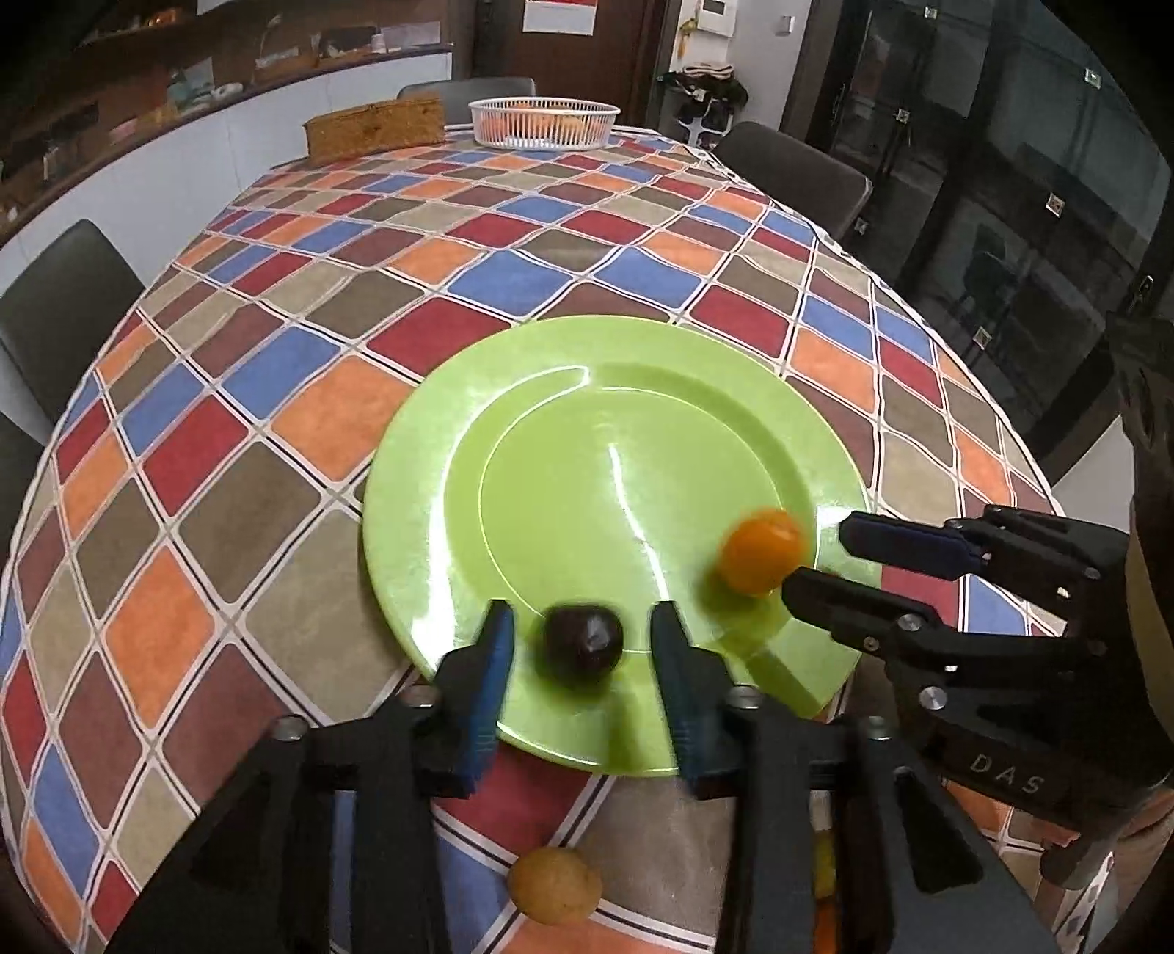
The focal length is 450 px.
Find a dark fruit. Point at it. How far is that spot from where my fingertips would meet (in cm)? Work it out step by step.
Where the fingertips would meet: at (581, 616), depth ≈ 13.1 cm
Dark fruit: at (585, 637), depth ≈ 12.7 cm
Forward = object depth - fingertip depth = 12.7 - 13.1 = -0.4 cm
Right of the fingertips ≈ 0.1 cm
Down from the fingertips ≈ 0.5 cm
Distance = √(forward² + right² + down²) = √((-0.4)² + 0.1² + 0.5²) = 0.6 cm
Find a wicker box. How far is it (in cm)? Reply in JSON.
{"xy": [356, 140], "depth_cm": 52.4}
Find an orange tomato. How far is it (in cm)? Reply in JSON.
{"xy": [764, 548], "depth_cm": 15.2}
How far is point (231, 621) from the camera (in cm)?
14.1
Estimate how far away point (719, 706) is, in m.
0.08
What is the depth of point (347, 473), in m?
0.19
